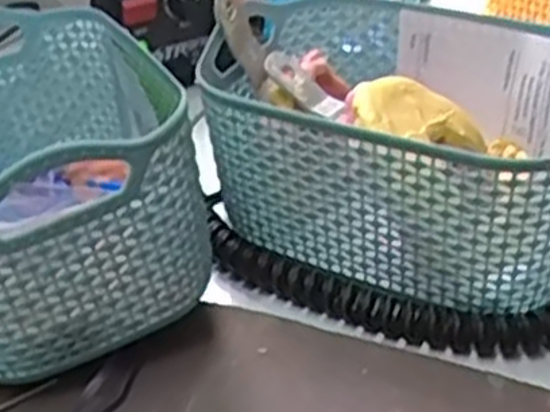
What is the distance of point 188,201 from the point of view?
338mm

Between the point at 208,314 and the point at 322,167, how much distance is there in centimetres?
7.7

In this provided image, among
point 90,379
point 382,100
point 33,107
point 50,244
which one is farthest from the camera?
point 33,107

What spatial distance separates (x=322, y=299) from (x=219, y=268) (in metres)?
0.06

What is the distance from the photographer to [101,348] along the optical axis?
1.131 feet

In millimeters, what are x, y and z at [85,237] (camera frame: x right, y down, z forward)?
(-64, 11, 316)

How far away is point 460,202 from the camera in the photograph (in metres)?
0.34

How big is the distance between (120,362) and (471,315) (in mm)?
136

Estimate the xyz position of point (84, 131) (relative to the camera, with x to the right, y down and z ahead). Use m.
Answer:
(-0.094, -0.037, 0.466)

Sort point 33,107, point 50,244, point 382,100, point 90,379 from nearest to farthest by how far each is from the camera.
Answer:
point 50,244 < point 90,379 < point 382,100 < point 33,107

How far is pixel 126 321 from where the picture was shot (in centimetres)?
34.2

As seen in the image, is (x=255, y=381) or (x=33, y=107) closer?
(x=255, y=381)

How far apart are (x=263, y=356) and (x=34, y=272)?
0.10m

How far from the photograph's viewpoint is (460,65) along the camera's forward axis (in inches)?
17.24

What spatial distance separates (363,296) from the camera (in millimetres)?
375

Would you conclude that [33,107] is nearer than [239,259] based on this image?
No

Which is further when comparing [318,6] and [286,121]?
[318,6]

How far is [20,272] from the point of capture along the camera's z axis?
0.31 meters

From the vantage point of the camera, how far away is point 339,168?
35.9cm

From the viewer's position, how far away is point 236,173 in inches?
15.69

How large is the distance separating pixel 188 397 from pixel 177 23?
25.8 cm

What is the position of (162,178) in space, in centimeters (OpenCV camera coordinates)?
(-3.9, -0.9, 32.3)

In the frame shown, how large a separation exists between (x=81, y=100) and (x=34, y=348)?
164 mm
